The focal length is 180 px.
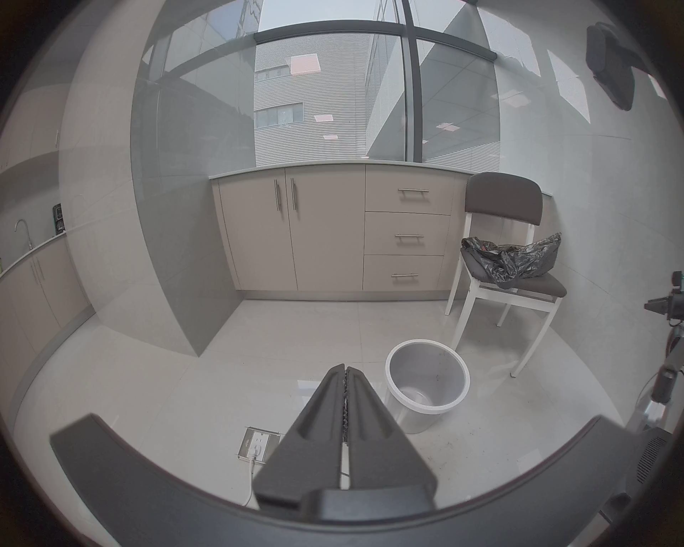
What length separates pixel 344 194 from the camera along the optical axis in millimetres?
817

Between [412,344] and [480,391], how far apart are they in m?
0.417

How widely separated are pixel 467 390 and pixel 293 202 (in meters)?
0.968

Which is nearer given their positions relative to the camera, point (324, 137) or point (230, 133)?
point (230, 133)

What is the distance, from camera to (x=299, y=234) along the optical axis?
2.980 feet

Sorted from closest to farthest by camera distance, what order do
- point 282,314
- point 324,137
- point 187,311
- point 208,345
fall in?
point 187,311
point 208,345
point 282,314
point 324,137

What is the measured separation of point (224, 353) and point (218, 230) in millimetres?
643

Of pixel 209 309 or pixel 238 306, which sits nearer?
pixel 209 309

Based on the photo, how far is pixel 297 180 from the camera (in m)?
0.788

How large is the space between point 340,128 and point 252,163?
2.280 ft

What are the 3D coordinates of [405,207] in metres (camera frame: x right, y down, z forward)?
(0.311, -0.322, 0.833)

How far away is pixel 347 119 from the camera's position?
1080 mm

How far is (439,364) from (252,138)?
172.0 centimetres

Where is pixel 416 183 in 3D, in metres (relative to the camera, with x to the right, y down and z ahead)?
(0.356, -0.426, 0.779)

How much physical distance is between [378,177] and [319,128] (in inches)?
30.23

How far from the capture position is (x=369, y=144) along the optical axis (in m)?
1.164

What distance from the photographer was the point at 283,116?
1.066m

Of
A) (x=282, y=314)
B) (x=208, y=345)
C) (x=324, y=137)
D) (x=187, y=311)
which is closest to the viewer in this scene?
(x=187, y=311)

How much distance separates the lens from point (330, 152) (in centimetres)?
120.3

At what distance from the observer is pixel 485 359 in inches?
26.55

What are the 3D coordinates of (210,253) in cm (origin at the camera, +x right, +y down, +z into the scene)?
(-67.8, -10.9, 82.4)

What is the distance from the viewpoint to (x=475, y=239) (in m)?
0.660
